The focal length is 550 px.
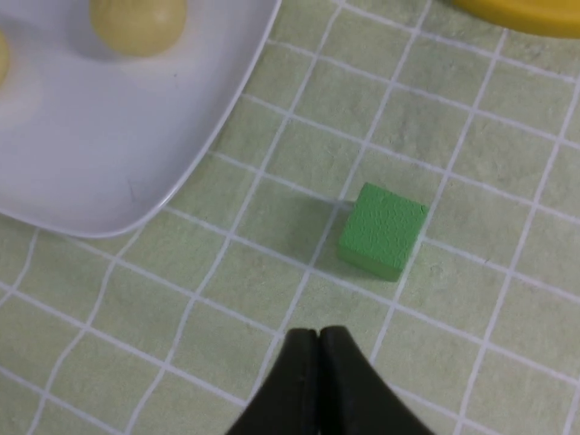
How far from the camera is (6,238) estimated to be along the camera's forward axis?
1.035 ft

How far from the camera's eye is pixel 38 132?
1.076 ft

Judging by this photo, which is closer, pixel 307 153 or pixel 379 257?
pixel 379 257

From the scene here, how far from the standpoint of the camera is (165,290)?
0.980 ft

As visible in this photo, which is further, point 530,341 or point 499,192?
point 499,192

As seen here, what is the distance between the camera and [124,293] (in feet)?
0.985

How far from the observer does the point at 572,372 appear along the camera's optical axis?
0.269 metres

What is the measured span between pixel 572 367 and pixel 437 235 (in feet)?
0.300

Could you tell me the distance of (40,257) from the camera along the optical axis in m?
0.310

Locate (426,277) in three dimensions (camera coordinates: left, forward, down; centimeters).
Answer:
(-7.2, 28.9, 3.2)

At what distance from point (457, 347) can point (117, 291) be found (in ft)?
0.599

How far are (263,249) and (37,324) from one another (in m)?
0.129

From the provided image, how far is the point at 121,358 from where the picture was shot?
0.290 metres

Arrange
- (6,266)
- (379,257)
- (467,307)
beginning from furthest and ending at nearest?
(6,266)
(467,307)
(379,257)

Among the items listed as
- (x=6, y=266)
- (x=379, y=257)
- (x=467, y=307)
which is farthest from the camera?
(x=6, y=266)

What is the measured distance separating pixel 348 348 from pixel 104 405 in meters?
0.223

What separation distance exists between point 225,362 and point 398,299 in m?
0.096

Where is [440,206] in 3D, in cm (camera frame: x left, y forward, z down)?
(-8.3, 30.0, -0.6)

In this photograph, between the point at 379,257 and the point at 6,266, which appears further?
the point at 6,266

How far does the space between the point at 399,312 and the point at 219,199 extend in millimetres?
118

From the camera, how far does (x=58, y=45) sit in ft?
1.127

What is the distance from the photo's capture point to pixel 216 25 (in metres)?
0.337

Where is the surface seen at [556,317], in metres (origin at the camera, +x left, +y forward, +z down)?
(-0.135, 0.277, 0.051)
